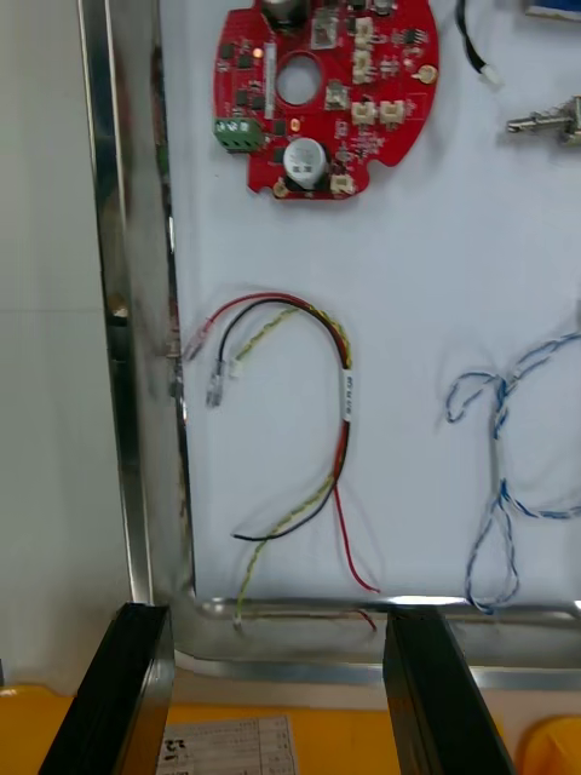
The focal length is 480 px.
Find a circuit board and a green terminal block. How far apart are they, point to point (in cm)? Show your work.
Circuit board: at (378, 76), depth ≈ 18.2 cm
Green terminal block: at (235, 136), depth ≈ 18.8 cm
Offset in the image plane ≈ 5.9 cm
Depth offset = 18.8 - 18.2 = 0.6 cm
Straight-line distance = √(offset in the image plane² + depth offset²) = √(5.9² + 0.6²) = 5.9 cm
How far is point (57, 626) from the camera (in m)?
0.266
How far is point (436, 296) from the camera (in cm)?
21.0
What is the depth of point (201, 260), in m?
0.213
